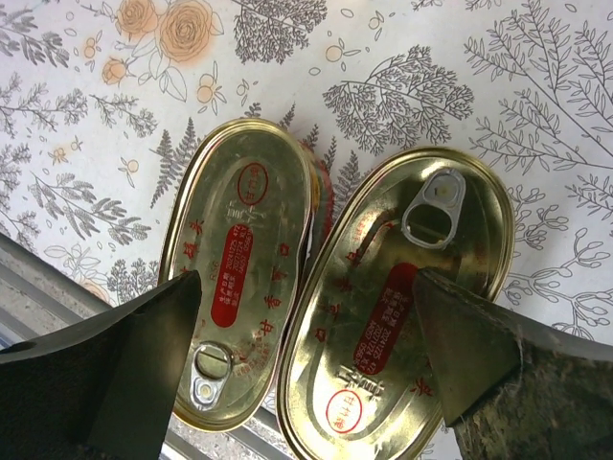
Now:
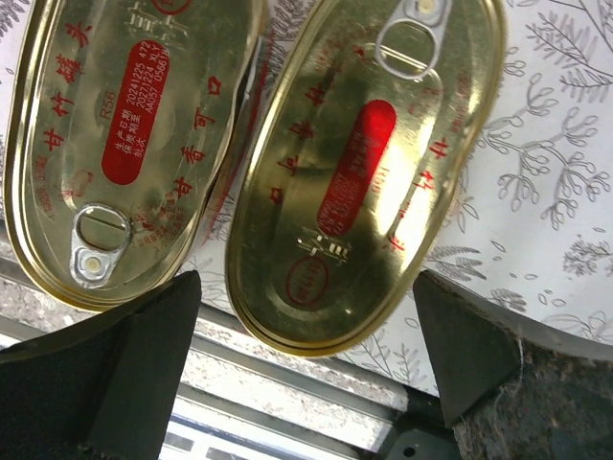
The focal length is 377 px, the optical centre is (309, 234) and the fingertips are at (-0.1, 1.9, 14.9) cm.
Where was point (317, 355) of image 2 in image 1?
out of view
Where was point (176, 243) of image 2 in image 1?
[264, 373]
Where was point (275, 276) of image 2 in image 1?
[316, 403]
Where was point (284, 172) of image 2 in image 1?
[328, 316]
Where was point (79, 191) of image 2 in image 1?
[196, 333]
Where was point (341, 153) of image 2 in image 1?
[374, 305]
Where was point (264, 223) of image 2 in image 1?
[310, 357]
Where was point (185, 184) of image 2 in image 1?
[268, 324]
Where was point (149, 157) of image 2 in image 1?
[242, 306]
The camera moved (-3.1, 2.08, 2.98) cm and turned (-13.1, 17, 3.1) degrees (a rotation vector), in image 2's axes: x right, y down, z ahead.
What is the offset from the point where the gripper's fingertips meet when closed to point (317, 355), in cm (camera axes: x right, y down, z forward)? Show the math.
Same point in image 1: out of view, so can't triangulate
Estimated depth ≈ 14.6 cm
Right of the camera = (x − centre x) × depth ÷ focal length = (317 − 309) × 14.6 ÷ 377 = 0.3 cm
Down from the camera = (y − centre y) × depth ÷ focal length = (355 − 234) × 14.6 ÷ 377 = 4.7 cm
From the fingertips = (right, down, depth) − fingertips = (0.3, 4.7, 14.6) − (-0.1, 1.9, 14.9) = (0.4, 2.8, -0.3) cm
If I closed now, would that point be between the fingertips? maybe
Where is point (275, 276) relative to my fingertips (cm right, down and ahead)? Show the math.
Same point in image 1: (316, 403)
Lens distortion: small
Without the rotation = (316, 403) rotated by (13.1, -17, -3.1) degrees = (211, 313)
Shift in x = 211 − 275 = -64 px
Pixels from centre = 211 − 309 = -98 px
Depth = (focal length × move right − pixels from centre × move ahead) ÷ shift = (377 × (-3.1) − (-98) × 2.98) ÷ (-64) = (-1168.7 − (-292.04)) ÷ (-64) = -876.66 ÷ (-64) = 13.7 cm
Right of the camera = (x − centre x) × depth ÷ focal length = (275 − 309) × 13.7 ÷ 377 = -1.2 cm
Down from the camera = (y − centre y) × depth ÷ focal length = (276 − 234) × 13.7 ÷ 377 = 1.5 cm
From the fingertips = (right, down, depth) − fingertips = (-1.2, 1.5, 13.7) − (-0.1, 1.9, 14.9) = (-1.1, -0.4, -1.2) cm
If I closed now, would that point be between the fingertips? maybe
